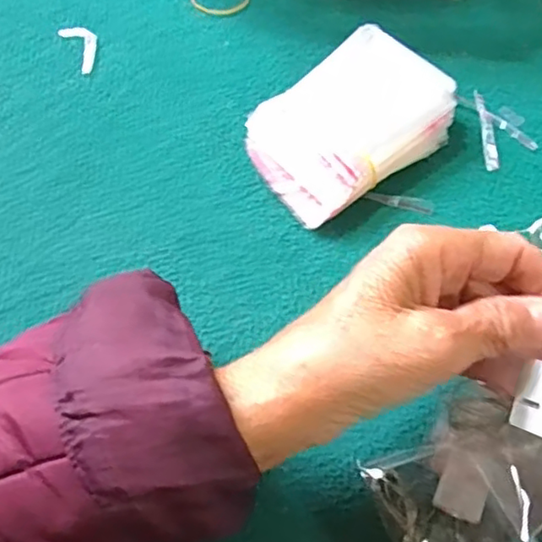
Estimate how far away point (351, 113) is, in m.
0.353
